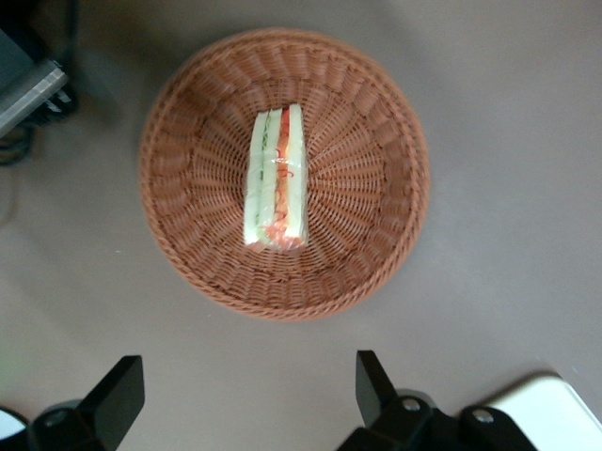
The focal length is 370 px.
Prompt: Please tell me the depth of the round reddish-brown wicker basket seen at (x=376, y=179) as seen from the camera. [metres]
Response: 0.398

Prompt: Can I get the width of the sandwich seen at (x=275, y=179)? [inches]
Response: 2.2

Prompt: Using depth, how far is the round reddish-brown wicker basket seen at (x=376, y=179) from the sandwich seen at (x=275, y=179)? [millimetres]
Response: 129

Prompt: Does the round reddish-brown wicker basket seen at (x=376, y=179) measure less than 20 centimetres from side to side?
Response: no

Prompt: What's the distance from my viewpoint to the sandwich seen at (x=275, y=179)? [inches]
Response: 12.7

